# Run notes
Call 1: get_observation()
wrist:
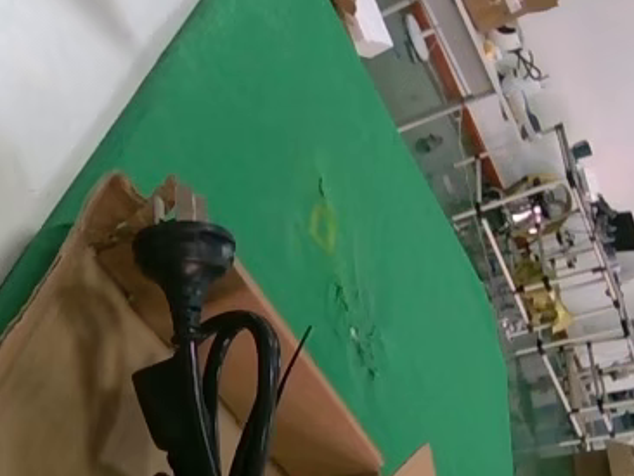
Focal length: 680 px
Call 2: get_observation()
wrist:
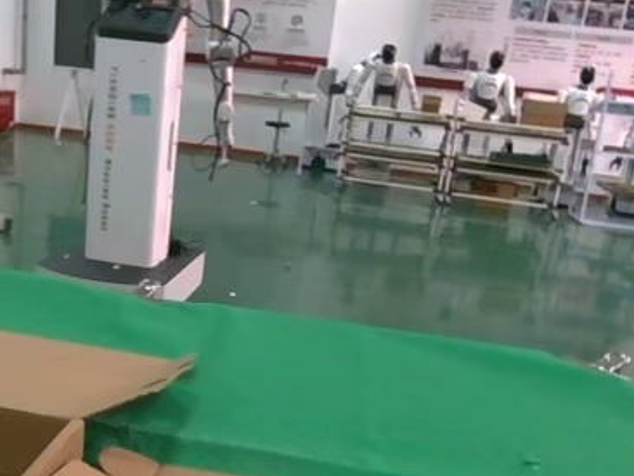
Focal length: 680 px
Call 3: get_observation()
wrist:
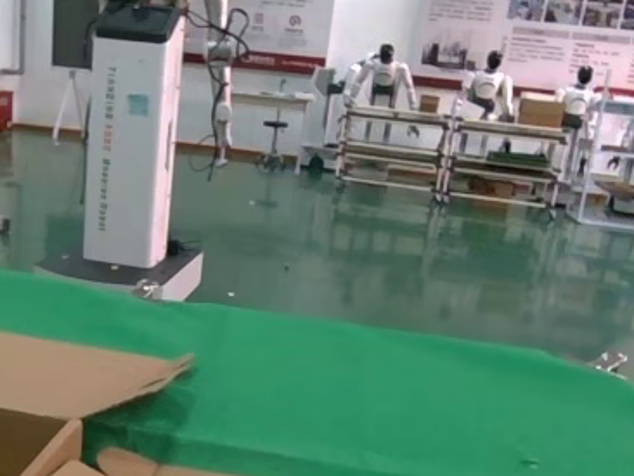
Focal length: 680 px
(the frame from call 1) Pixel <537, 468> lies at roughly one hundred sixty inches from the camera.
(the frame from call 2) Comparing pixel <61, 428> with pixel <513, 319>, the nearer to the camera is pixel <61, 428>.
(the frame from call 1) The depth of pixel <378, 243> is twenty-three inches.
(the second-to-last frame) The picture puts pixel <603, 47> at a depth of two hundred fifty-seven inches.
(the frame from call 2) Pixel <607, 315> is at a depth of one hundred forty-eight inches.
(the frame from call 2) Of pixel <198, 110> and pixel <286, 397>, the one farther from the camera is pixel <198, 110>.
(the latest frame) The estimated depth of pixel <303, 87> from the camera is two hundred sixty-three inches.
